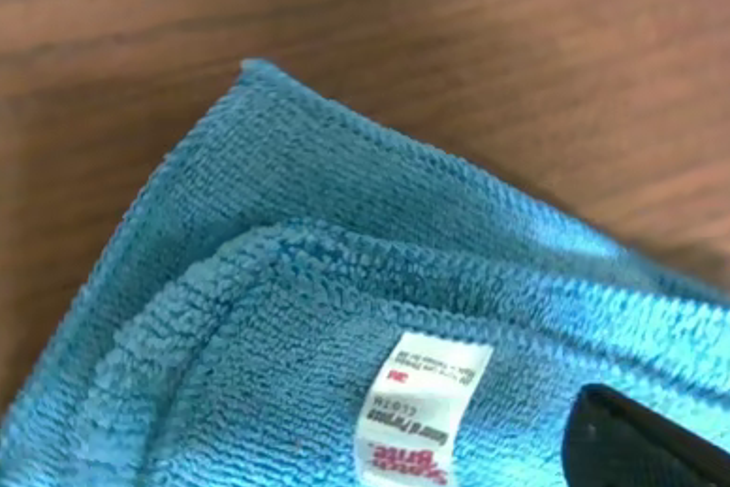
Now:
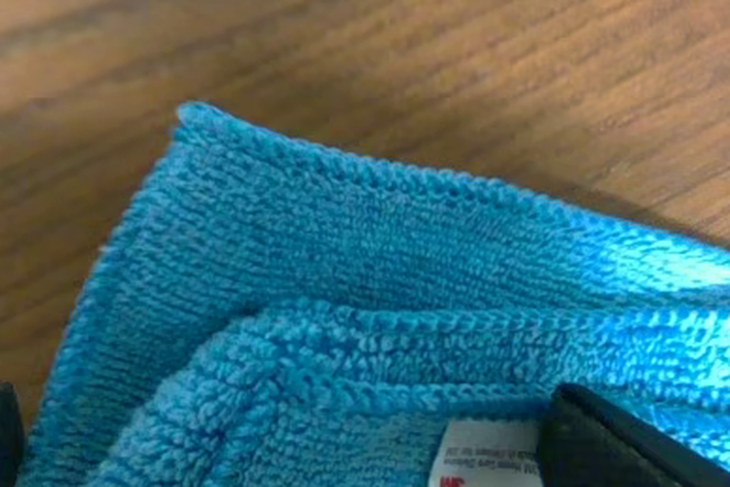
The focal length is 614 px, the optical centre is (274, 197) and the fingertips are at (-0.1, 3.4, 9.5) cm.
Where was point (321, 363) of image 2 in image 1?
[312, 263]
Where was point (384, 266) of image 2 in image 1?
[371, 209]
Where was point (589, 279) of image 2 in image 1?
[518, 243]
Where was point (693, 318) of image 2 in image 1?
[596, 289]
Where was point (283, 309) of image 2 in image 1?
[292, 223]
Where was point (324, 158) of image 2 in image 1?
[347, 117]
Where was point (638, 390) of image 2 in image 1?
[548, 335]
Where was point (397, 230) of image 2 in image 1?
[387, 182]
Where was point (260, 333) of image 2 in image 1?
[272, 237]
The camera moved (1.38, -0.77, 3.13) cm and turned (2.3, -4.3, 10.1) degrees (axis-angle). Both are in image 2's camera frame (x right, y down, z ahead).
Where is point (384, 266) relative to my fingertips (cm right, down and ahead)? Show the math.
In image 1: (371, 209)
Lens distortion: small
With the camera's turn undone = (371, 209) rotated by (-2.3, 4.3, -10.1) degrees = (422, 212)
Shift in y = 212 - 266 = -54 px
Pixels from centre = 212 - 197 = 15 px
Depth = (focal length * move down - pixels from centre * move ahead) / shift = (614 * (-0.77) - 15 * 3.13) / (-54) = (-472.78 - 46.95) / (-54) = -519.73 / (-54) = 9.6 cm
Right of the camera = (x - centre x) * depth / focal length = (384 - 274) * 9.6 / 614 = 1.7 cm
Down from the camera = (y - centre y) * depth / focal length = (266 - 197) * 9.6 / 614 = 1.1 cm
From the fingertips = (right, down, depth) - fingertips = (1.7, 1.1, 9.6) - (-0.1, 3.4, 9.5) = (1.8, -2.3, 0.1) cm
Between the fingers? no
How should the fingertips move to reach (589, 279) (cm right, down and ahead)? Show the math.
In image 1: (518, 243)
Lens distortion: small
With the camera's turn undone = (518, 243) rotated by (-2.3, 4.3, -10.1) degrees = (580, 220)
Shift in y = 220 - 279 = -59 px
Pixels from centre = 220 - 197 = 23 px
Depth = (focal length * move down - pixels from centre * move ahead) / shift = (614 * (-0.77) - 23 * 3.13) / (-59) = (-472.78 - 71.99) / (-59) = -544.77 / (-59) = 9.2 cm
Right of the camera = (x - centre x) * depth / focal length = (589 - 274) * 9.2 / 614 = 4.7 cm
Down from the camera = (y - centre y) * depth / focal length = (279 - 197) * 9.2 / 614 = 1.2 cm
From the fingertips = (right, down, depth) - fingertips = (4.7, 1.2, 9.2) - (-0.1, 3.4, 9.5) = (4.8, -2.2, -0.3) cm
Between the fingers? no
